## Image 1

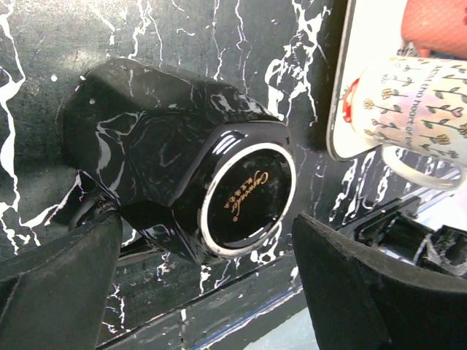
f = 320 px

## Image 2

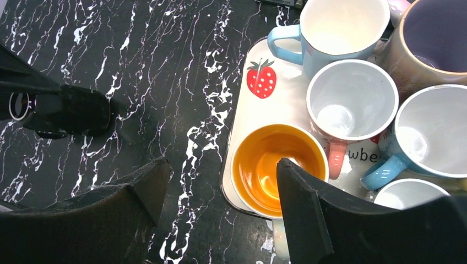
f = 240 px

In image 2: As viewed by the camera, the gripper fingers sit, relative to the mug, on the left.
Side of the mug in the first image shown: right.
